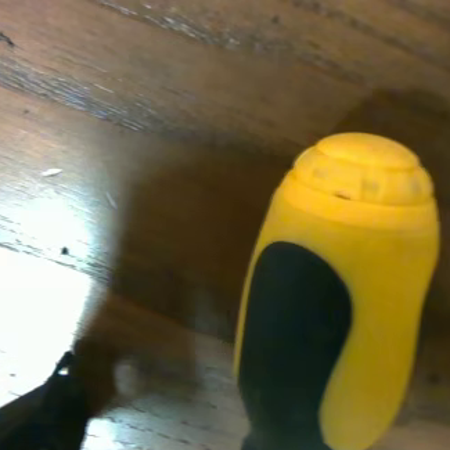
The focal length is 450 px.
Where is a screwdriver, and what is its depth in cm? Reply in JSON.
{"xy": [344, 261], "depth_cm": 6.0}
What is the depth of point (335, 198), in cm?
6.1
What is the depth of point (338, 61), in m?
0.080
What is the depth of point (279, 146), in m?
0.084
